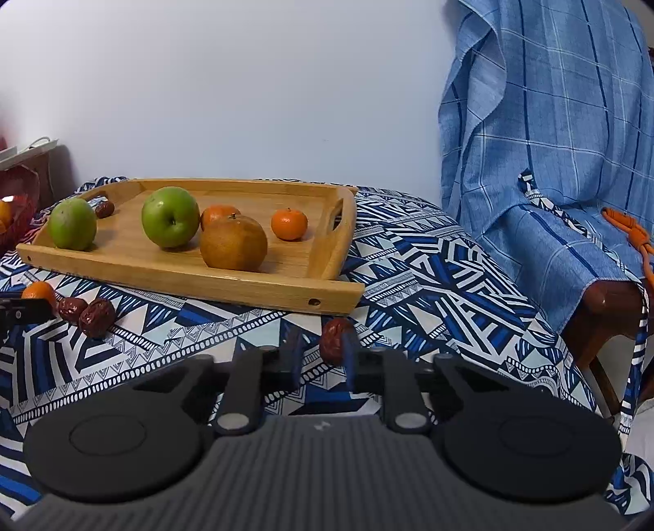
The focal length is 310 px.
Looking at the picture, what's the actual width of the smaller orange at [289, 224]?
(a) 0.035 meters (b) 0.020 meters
a
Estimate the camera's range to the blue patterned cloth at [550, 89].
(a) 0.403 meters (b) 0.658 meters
a
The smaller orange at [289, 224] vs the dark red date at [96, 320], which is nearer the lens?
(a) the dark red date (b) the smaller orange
a
